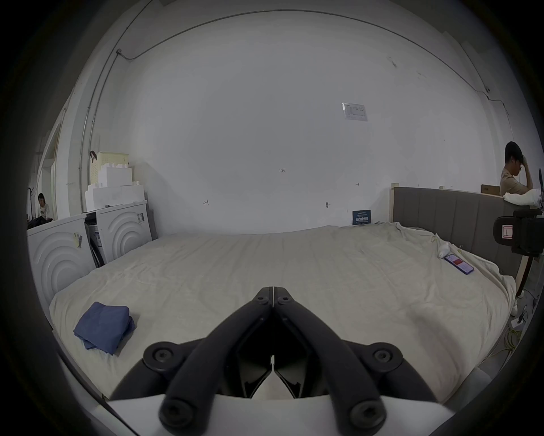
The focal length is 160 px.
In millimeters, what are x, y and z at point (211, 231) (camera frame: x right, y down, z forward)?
(-522, 110, 1302)

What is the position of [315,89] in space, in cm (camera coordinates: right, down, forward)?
(35.7, -108.1, 103.0)

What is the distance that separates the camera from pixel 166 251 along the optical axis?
0.837 meters

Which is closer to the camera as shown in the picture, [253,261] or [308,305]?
[308,305]

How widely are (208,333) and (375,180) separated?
1.454 metres

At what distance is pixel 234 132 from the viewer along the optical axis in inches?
45.05

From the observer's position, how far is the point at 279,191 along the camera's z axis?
121.4cm

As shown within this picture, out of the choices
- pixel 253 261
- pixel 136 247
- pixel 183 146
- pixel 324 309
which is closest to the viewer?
pixel 324 309

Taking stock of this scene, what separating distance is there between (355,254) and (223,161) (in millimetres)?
1119

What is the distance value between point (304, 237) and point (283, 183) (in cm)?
45.0

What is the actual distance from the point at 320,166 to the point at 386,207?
69.4cm

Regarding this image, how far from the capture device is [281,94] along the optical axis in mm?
1059

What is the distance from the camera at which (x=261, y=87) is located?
1.052 metres

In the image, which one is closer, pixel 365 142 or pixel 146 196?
pixel 365 142

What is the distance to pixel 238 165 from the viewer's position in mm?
1194

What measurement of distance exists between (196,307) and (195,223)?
1.025 m

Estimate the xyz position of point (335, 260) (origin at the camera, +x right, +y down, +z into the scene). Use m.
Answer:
(0.272, 0.181, 0.642)

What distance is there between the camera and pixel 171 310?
370mm

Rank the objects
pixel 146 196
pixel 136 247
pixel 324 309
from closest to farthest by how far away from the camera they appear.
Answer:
pixel 324 309, pixel 136 247, pixel 146 196

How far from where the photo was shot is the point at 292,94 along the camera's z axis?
3.459ft

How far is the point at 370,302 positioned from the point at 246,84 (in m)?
1.622

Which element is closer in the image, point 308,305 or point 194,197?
point 308,305

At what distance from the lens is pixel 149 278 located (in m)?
0.527
